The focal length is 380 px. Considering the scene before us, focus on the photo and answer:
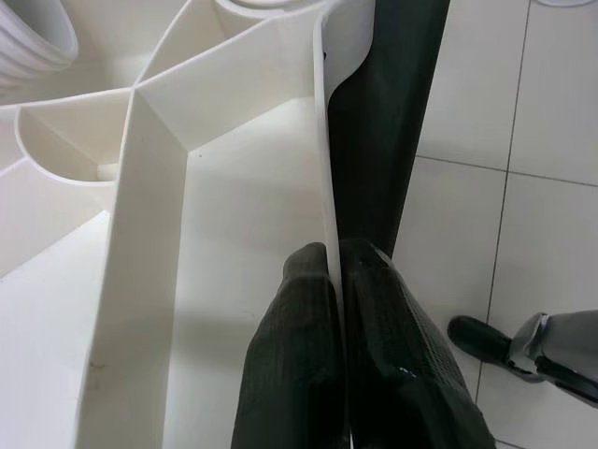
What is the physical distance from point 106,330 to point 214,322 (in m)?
0.034

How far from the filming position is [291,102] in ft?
0.493

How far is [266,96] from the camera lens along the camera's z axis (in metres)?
0.147

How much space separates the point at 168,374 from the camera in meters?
0.123

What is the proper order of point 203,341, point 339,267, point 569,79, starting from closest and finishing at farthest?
1. point 339,267
2. point 203,341
3. point 569,79

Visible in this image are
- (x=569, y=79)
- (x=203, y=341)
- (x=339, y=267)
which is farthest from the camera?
(x=569, y=79)

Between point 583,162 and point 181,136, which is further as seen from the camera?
point 583,162

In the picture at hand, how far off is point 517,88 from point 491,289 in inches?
17.71

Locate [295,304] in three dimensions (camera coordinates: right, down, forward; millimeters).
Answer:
(-1, 14, 69)

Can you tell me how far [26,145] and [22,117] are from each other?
11 mm

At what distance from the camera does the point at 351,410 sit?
6.7cm

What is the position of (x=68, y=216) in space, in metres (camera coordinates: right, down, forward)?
(-0.092, -0.004, 0.151)

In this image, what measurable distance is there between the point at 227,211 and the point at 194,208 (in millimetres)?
14

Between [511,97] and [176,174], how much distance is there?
91.0cm

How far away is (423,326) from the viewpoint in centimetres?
6.4

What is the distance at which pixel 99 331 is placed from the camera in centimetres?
9.8

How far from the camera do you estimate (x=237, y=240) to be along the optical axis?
0.448 ft

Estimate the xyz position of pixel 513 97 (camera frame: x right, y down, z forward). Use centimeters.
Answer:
(46.7, -28.7, 85.2)

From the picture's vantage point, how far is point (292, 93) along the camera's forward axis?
147mm

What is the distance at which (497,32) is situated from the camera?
0.870 metres

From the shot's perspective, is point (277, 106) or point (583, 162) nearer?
point (277, 106)
